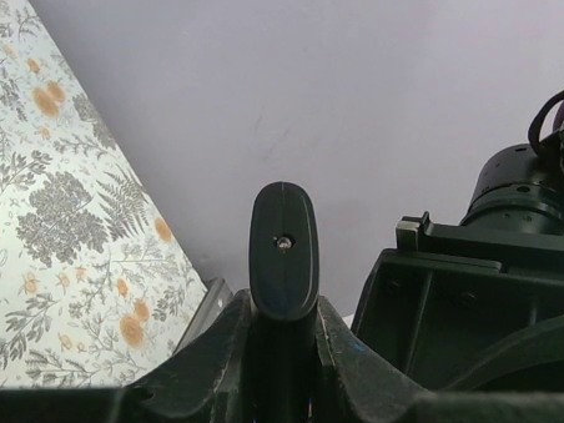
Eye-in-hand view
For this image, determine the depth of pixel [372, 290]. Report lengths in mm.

198

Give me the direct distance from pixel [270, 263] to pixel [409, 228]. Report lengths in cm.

11.6

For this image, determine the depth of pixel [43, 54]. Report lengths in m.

0.666

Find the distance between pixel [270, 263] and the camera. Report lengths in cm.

9.6

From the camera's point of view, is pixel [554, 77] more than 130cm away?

No.

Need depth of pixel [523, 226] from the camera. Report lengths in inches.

8.4

